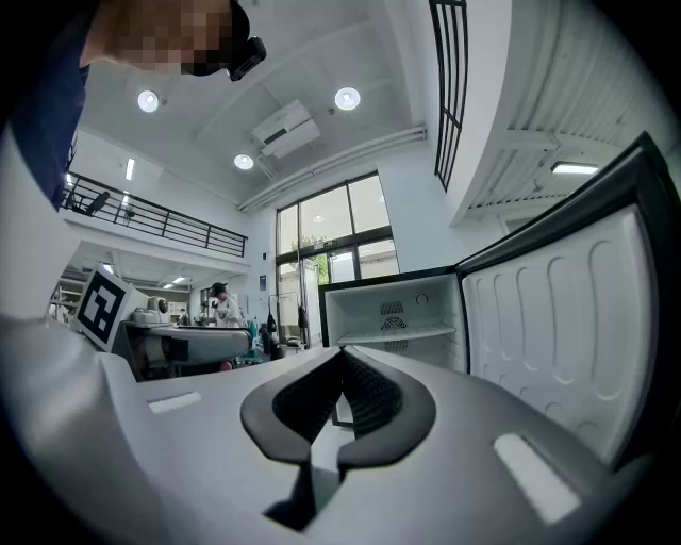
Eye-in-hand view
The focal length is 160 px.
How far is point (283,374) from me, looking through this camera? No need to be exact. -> Maybe 7 cm.
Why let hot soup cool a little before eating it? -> To avoid burning your mouth
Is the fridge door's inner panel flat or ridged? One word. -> Ridged
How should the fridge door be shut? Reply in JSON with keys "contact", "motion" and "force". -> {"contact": "outer face or free edge of the door", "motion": "swing it around its hinge until it seals", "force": "gentle"}
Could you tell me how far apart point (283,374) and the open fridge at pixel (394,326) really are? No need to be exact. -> Estimated: 58 cm.
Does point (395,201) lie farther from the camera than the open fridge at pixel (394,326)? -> yes
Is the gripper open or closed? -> Closed, or nearly so
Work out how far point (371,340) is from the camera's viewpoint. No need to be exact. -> Looks like 44 cm.
